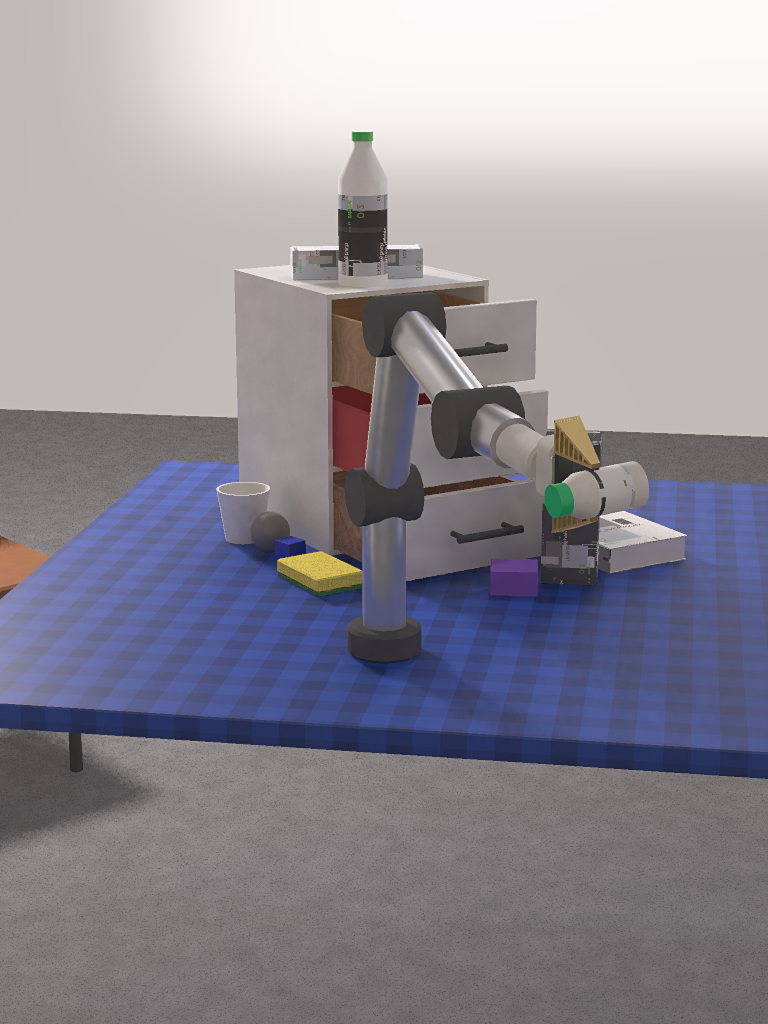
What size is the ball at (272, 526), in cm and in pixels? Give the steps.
Real span ≈ 5.5 cm
Endpoints: (255, 544), (282, 516)
Span in the image = √((282 - 255)² + (544 - 516)²) = 39 px
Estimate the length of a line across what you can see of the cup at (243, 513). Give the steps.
Real span ≈ 6.0 cm
Endpoints: (221, 513), (263, 513)
Span in the image = 263 - 221 = 42 px
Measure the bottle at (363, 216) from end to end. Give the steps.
Real span ≈ 21.2 cm
Endpoints: (363, 131), (363, 286)
Span in the image = 286 - 131 = 155 px
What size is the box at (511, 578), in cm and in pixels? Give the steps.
Real span ≈ 6.2 cm
Endpoints: (490, 578), (537, 578)
Span in the image = 537 - 490 = 47 px
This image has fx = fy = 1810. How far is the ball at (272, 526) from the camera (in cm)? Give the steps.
Depth = focal length × real span / span in the image = 1810 × 5.5 / 39 = 255.3 cm
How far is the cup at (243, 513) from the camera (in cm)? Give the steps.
Depth = focal length × real span / span in the image = 1810 × 6.0 / 42 = 258.6 cm
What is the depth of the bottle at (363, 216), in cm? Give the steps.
Depth = focal length × real span / span in the image = 1810 × 21.2 / 155 = 247.6 cm
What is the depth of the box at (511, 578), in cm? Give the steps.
Depth = focal length × real span / span in the image = 1810 × 6.2 / 47 = 238.8 cm
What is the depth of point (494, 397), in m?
1.80
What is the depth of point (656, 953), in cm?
320.3
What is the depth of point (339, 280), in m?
2.55
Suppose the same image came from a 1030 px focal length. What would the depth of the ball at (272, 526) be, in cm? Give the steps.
Depth = focal length × real span / span in the image = 1030 × 5.5 / 39 = 145.3 cm
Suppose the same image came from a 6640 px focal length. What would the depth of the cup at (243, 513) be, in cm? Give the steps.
Depth = focal length × real span / span in the image = 6640 × 6.0 / 42 = 948.6 cm
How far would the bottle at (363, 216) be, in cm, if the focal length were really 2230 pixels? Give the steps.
Depth = focal length × real span / span in the image = 2230 × 21.2 / 155 = 305.0 cm
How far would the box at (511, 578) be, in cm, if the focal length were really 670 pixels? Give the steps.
Depth = focal length × real span / span in the image = 670 × 6.2 / 47 = 88.4 cm
